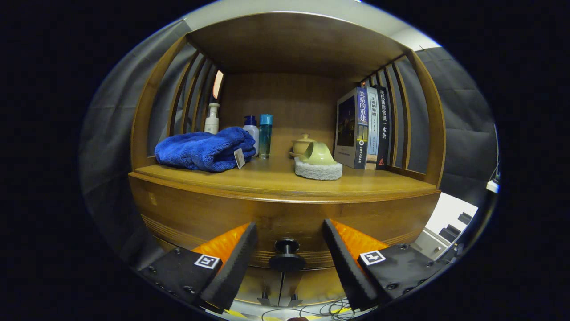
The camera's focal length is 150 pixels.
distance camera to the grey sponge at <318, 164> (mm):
219
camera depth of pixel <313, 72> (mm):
448
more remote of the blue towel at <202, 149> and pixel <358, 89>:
pixel <358, 89>
